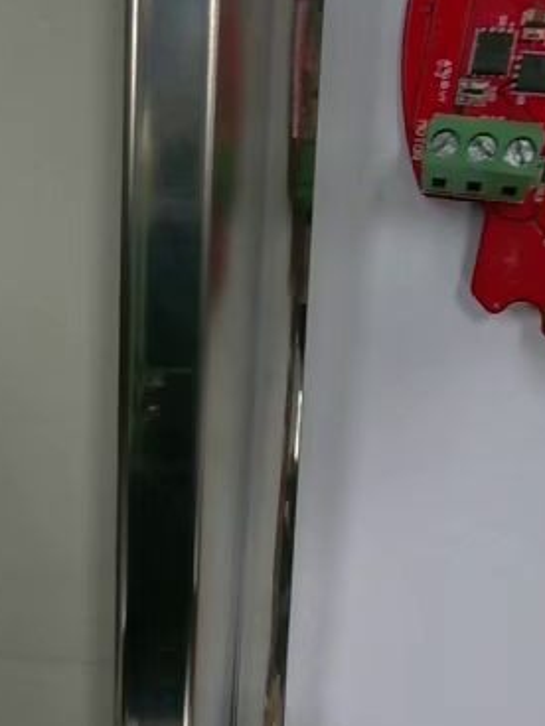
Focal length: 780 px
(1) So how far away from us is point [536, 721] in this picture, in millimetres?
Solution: 138
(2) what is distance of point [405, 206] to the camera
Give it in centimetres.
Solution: 12.8
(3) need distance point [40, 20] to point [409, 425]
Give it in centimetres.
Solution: 8.8
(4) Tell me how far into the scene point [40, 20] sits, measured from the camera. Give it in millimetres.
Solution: 126
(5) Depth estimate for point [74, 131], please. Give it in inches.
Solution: 5.1
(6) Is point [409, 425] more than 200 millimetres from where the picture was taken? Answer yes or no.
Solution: No.
